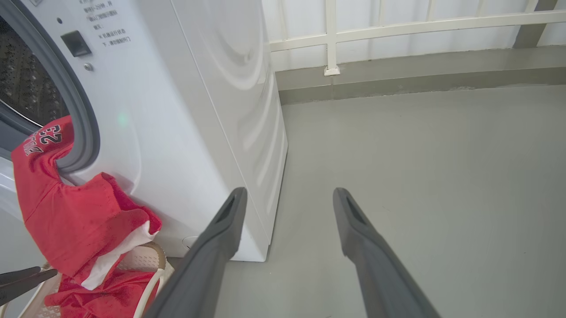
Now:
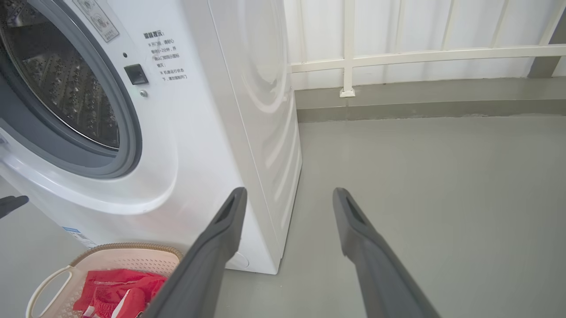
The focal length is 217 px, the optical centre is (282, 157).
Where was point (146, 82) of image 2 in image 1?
[88, 52]
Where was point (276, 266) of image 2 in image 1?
[263, 253]
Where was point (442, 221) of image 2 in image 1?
[431, 195]
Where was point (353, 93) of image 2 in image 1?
[338, 71]
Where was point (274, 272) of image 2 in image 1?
[262, 259]
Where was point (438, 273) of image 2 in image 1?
[430, 248]
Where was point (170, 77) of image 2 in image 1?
[111, 42]
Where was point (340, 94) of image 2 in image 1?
[325, 73]
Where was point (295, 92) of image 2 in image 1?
[276, 72]
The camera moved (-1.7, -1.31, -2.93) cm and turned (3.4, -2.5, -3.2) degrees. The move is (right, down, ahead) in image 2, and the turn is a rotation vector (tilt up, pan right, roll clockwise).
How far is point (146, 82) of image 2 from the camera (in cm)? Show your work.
In image 1: (88, 52)
Lens distortion: too large to triangulate
Depth ≈ 24.1 cm
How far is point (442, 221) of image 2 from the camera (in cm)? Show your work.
In image 1: (431, 195)
Lens distortion: small
With the camera's turn undone = (431, 195) rotated by (-3.4, 2.5, 3.2) degrees = (445, 219)
Shift in x = 445 - 442 = 3 px, too small to triangulate
Depth ≈ 51.1 cm
